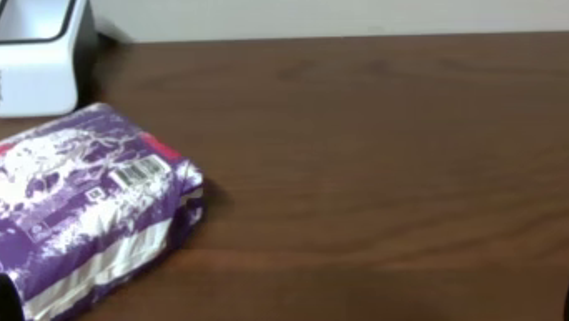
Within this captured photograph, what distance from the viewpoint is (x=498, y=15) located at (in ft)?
1.937

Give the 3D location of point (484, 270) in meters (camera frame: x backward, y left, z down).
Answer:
(-0.317, -0.116, 0.063)

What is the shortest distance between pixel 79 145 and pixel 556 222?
0.300 metres

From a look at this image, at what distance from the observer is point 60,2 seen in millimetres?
486

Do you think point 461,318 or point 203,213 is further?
point 203,213

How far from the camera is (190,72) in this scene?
0.541m

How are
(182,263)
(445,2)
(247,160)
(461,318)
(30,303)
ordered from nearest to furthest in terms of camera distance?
(30,303) → (461,318) → (182,263) → (247,160) → (445,2)

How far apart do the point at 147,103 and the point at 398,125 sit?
0.224 meters

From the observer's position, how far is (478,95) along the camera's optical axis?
48.4 centimetres

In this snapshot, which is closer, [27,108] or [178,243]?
[178,243]

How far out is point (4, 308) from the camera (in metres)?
0.089

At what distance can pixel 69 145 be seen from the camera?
316 mm

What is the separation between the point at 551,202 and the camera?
36.2 cm

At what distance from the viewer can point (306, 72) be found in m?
0.533

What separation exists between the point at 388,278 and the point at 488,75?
0.933 ft

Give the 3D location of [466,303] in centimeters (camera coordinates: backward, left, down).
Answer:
(-29.9, -9.9, 7.7)

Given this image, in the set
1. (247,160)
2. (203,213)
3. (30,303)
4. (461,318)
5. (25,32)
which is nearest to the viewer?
(30,303)

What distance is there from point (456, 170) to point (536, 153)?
0.220 ft

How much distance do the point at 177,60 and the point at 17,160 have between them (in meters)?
0.280

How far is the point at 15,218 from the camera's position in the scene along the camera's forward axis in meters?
0.278

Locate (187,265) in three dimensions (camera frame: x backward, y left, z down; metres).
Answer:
(-0.329, 0.058, 0.062)

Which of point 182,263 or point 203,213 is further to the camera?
point 203,213

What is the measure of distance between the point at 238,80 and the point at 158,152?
21.2 centimetres
